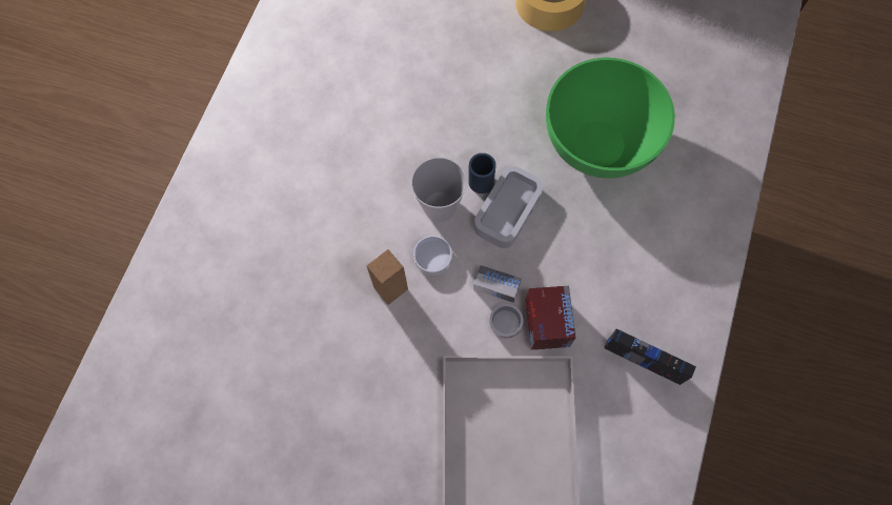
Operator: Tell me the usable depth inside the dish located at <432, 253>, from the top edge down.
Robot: 1.6 centimetres
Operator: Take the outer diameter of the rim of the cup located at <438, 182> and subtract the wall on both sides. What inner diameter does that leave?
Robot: 7.3 centimetres
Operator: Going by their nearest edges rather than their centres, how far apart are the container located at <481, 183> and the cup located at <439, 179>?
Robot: 2.0 centimetres
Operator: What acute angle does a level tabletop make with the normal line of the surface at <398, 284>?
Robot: 0 degrees
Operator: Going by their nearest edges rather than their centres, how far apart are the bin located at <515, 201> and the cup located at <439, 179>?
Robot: 2.9 centimetres
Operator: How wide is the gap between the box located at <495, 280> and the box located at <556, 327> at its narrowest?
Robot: 1.4 centimetres
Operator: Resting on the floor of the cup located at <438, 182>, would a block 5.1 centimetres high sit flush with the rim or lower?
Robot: yes
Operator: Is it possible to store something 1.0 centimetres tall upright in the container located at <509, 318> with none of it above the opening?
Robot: yes
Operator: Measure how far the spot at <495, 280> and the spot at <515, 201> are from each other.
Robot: 13.1 centimetres
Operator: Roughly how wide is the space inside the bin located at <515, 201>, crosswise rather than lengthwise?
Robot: 4.7 centimetres
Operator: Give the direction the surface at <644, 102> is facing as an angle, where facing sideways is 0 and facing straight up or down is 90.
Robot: 26 degrees
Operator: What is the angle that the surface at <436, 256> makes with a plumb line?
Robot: 90 degrees
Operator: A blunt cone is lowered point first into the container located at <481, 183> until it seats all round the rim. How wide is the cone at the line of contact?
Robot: 3.2 centimetres
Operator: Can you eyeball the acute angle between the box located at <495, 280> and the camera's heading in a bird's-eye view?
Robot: 69 degrees
